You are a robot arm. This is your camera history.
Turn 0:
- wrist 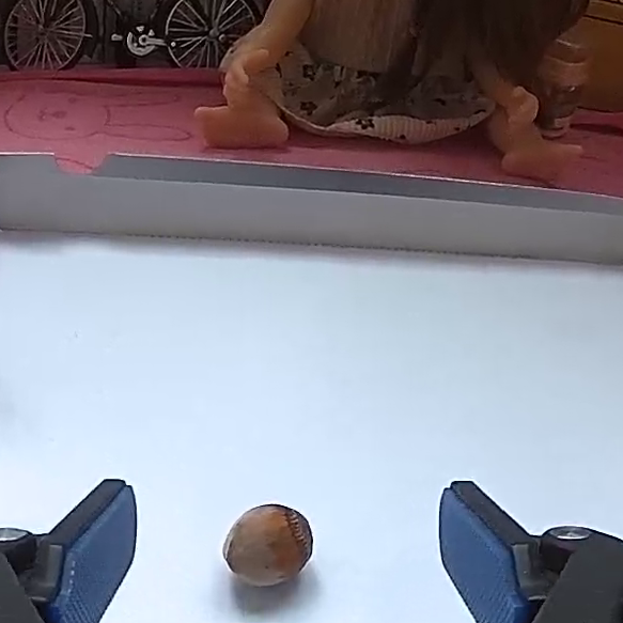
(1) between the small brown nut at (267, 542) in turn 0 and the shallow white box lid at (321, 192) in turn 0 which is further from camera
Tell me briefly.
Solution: Farther: the shallow white box lid
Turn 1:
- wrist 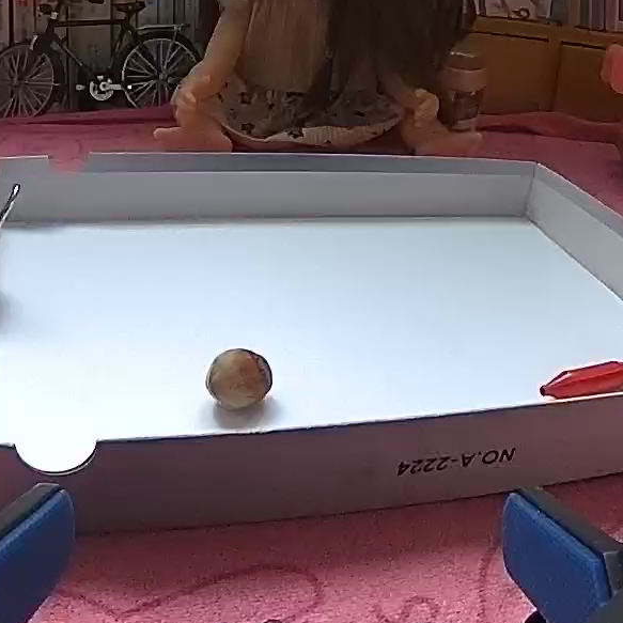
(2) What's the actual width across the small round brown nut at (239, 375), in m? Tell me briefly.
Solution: It's about 0.021 m across.
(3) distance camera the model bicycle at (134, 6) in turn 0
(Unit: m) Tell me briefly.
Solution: About 0.487 m from the camera.
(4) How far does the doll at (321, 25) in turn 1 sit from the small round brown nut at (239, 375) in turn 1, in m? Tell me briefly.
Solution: Around 0.337 m, point to point.
